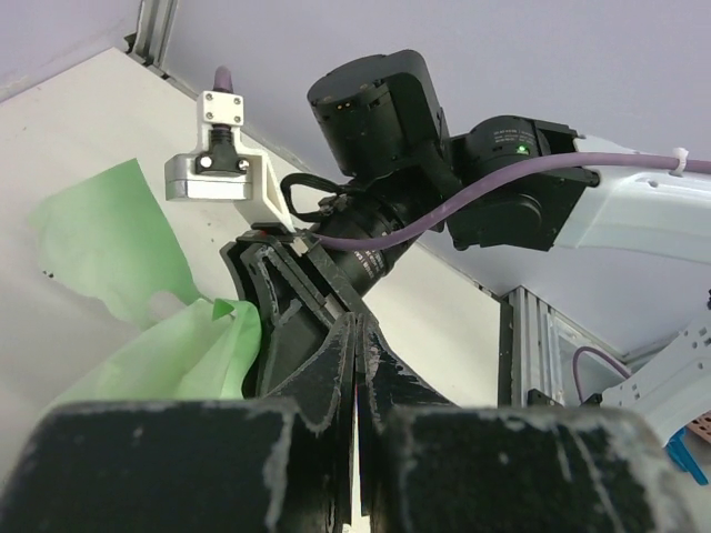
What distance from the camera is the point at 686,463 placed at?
28.17 inches

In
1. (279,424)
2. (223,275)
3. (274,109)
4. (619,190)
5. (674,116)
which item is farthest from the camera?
(274,109)

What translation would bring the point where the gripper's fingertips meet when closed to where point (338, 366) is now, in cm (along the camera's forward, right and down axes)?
(-5.3, -0.3, 0.3)

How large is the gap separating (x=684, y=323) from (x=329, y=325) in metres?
0.805

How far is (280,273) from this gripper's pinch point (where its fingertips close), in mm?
92

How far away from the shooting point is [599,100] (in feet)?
1.825

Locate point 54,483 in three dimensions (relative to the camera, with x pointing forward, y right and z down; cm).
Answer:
(3.0, -2.1, 1.5)

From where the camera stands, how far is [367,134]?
245mm

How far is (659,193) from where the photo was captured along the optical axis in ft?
0.834

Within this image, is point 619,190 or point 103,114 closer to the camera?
point 619,190

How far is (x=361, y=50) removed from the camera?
585mm

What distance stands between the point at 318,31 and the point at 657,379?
0.578 metres

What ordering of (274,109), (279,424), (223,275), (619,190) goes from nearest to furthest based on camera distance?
(279,424) < (619,190) < (223,275) < (274,109)

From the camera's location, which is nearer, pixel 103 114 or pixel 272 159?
pixel 103 114

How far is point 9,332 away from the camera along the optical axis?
0.350 metres

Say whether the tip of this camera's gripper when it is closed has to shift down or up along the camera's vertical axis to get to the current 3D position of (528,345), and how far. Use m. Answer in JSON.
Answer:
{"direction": "down", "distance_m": 0.114}

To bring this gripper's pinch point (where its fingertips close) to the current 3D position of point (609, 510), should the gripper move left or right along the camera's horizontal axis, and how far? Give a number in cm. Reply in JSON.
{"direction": "right", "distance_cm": 1.9}

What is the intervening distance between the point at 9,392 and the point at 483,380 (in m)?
0.539

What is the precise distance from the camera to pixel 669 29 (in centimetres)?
49.1

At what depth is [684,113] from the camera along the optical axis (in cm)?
54.3

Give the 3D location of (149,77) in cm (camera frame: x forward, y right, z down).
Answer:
(58.8, -29.2, -25.8)

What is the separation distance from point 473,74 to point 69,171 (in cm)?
49.7

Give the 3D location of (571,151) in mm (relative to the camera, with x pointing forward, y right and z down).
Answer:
(275, 134, -73)

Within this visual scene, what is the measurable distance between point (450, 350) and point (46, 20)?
2.026 feet

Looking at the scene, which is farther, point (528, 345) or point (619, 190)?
point (528, 345)

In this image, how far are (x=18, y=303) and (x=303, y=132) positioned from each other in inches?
17.84

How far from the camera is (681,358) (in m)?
0.406
